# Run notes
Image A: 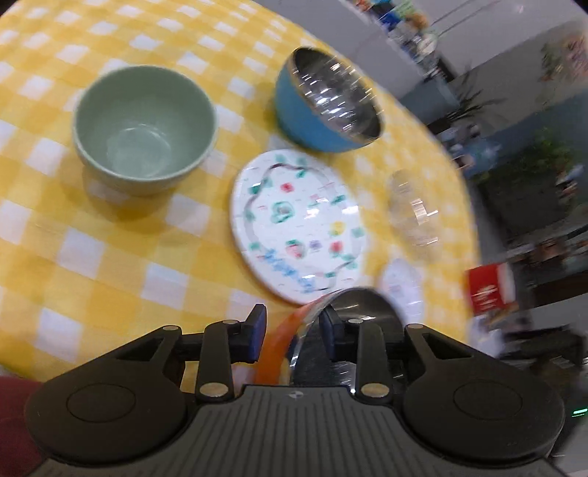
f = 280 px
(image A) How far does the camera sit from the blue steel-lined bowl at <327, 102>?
0.280 m.
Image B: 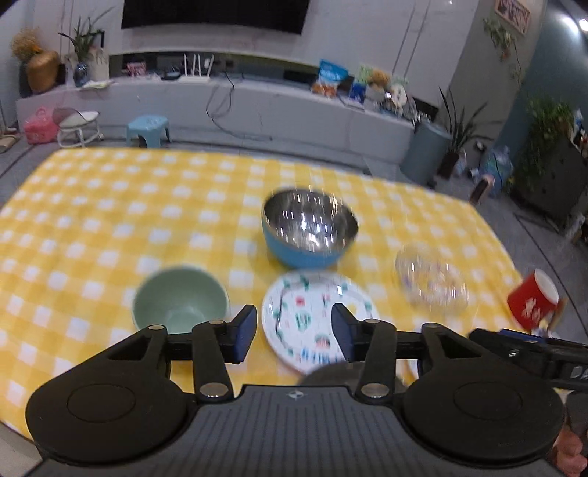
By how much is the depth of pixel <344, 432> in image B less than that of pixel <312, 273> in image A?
0.191 m.
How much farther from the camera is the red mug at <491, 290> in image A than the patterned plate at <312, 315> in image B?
0.087 m.
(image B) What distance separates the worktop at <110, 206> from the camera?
0.375 m.
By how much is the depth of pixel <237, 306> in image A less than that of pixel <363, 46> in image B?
1.243 m.
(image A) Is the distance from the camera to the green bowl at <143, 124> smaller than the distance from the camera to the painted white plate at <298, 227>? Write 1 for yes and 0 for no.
1
